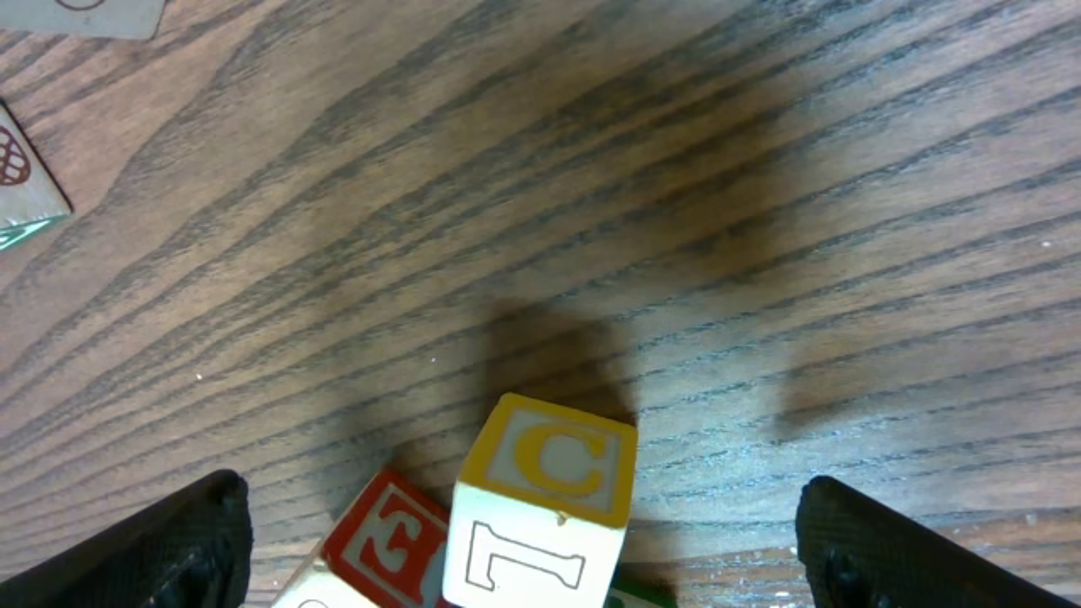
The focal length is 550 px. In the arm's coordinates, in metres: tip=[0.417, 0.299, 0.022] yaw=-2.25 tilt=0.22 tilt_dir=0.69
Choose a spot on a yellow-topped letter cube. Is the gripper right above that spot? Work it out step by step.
Yellow-topped letter cube: at (546, 480)
Spot straight below the gripper: (534, 502)
Error right in the image ≈ 0.002 m
Error up in the image ≈ 0.003 m
Image right, in the arm's axes = (cos(yaw), sin(yaw)) = (cos(-2.25), sin(-2.25)) = (-0.628, -0.778)
Image up, in the arm's axes = (-sin(yaw), cos(yaw)) = (0.778, -0.628)
Move = error right × image right + error up × image up = 0.002 × (-0.628, -0.778) + 0.003 × (0.778, -0.628) = (0.001, -0.003) m
Target = tip + move = (0.417, 0.299) + (0.001, -0.003) = (0.418, 0.296) m
Length of the move = √(0.001² + (-0.003)²) = 0.003 m
Lined up (within 0.02 m)? 0.003 < 0.02, so yes
